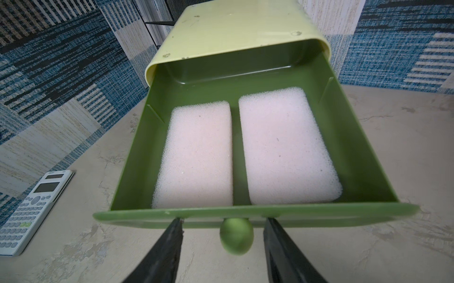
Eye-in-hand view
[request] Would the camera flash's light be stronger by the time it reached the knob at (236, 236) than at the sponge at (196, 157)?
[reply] yes
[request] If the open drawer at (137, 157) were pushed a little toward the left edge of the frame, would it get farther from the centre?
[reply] yes
